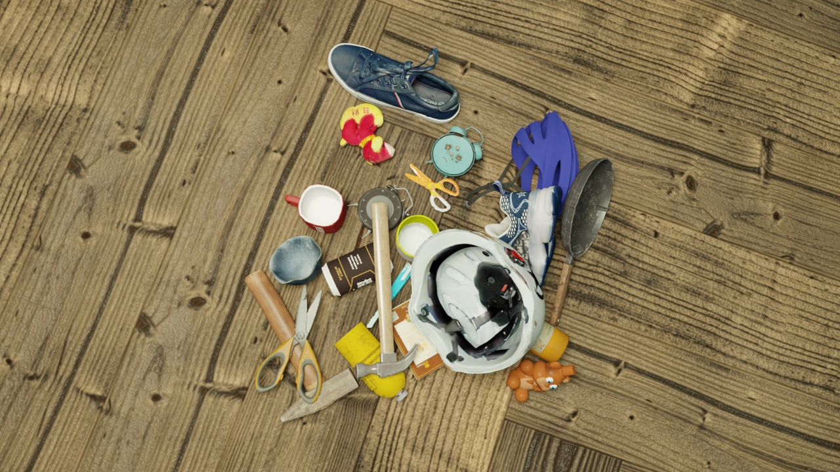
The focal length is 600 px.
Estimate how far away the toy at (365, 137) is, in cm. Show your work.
Opposite edges: (368, 103), (368, 163)
True size across the line of sight ≈ 12.3 cm
Size in pixels = 163 - 103 = 60 px
Depth = focal length × true size / size in pixels = 600 × 12.3 / 60 = 123.0 cm
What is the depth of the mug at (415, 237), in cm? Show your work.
Opposite edges: (431, 218), (399, 254)
True size across the line of sight ≈ 9.3 cm
Size in pixels = √((431 - 399)² + (254 - 218)²) = 48 px
Depth = focal length × true size / size in pixels = 600 × 9.3 / 48 = 116.2 cm
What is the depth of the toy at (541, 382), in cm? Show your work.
Opposite edges: (514, 391), (574, 365)
True size across the line of sight ≈ 12.6 cm
Size in pixels = √((574 - 514)² + (391 - 365)²) = 65 px
Depth = focal length × true size / size in pixels = 600 × 12.6 / 65 = 116.3 cm
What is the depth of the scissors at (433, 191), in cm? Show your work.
Opposite edges: (409, 166), (459, 192)
True size across the line of sight ≈ 11.6 cm
Size in pixels = √((459 - 409)² + (192 - 166)²) = 56 px
Depth = focal length × true size / size in pixels = 600 × 11.6 / 56 = 124.3 cm
